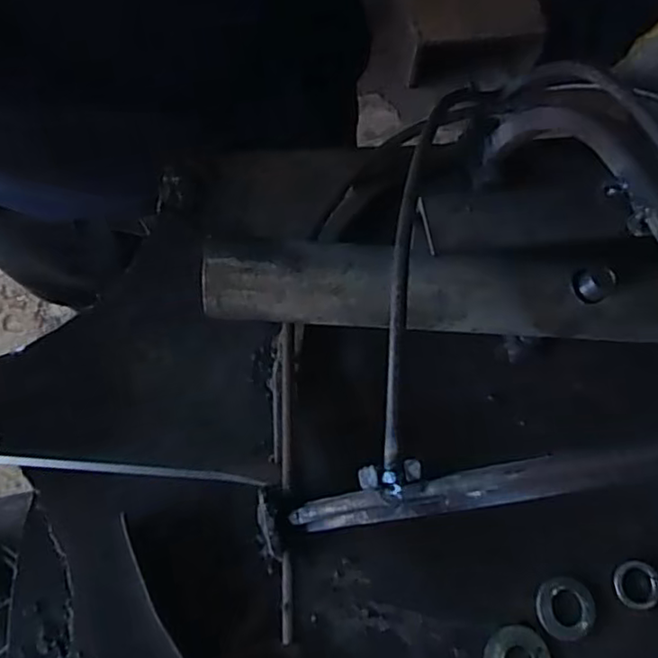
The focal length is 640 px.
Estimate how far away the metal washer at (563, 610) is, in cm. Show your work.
Endpoints: (565, 577), (565, 642)
Real size ~ 2.6 cm
Apparent size = 642 - 577 = 65 px
Depth = focal length * real size / apparent size = 640 * 2.6 / 65 = 25.6 cm
